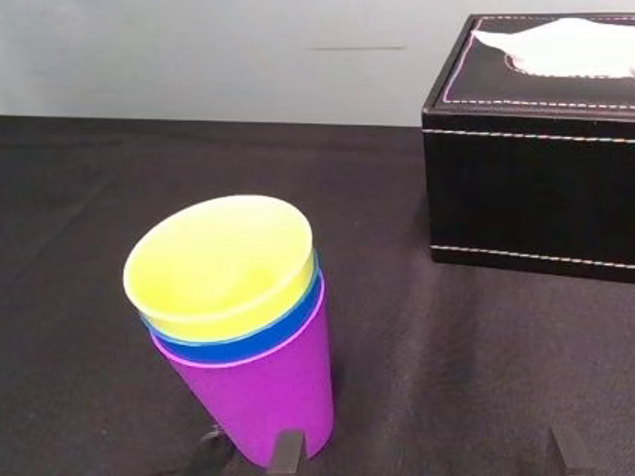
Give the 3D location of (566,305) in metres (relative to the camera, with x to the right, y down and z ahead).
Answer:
(0.127, 0.034, 0.290)

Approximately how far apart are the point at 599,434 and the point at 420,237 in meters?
0.157

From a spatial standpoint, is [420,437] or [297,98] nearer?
[420,437]

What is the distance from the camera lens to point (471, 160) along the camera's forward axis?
28.2 centimetres

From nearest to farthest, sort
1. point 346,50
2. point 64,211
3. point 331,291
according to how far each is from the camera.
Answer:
point 331,291 → point 64,211 → point 346,50

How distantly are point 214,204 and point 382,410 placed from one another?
0.118 m

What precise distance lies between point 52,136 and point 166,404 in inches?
13.70

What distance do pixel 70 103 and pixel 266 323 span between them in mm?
866

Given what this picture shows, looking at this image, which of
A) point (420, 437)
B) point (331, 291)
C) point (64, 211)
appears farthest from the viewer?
point (64, 211)

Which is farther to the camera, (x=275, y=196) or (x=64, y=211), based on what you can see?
(x=64, y=211)

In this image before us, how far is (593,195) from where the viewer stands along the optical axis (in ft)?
0.879

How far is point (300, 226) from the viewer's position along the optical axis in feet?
0.672

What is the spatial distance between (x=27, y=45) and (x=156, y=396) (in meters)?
0.774

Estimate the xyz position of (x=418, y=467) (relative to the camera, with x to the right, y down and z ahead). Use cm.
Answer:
(4.2, 9.5, 23.9)

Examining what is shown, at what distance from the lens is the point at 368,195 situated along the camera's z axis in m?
0.397

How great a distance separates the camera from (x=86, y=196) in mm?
459

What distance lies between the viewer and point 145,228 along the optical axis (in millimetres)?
413

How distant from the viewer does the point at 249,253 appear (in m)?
0.235

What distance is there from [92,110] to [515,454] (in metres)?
0.866

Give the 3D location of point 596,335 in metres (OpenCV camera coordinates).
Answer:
(0.135, 0.047, 0.272)

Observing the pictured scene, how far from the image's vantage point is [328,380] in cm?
23.9

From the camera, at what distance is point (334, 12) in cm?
69.7

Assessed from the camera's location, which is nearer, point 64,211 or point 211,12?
point 64,211
